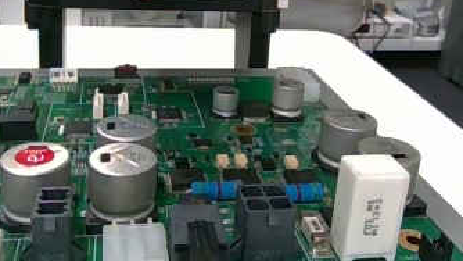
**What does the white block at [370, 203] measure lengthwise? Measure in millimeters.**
26 millimeters.

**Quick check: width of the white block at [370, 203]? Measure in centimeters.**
1.7 centimeters.

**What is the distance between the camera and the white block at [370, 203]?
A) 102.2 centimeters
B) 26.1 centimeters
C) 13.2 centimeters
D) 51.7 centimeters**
C

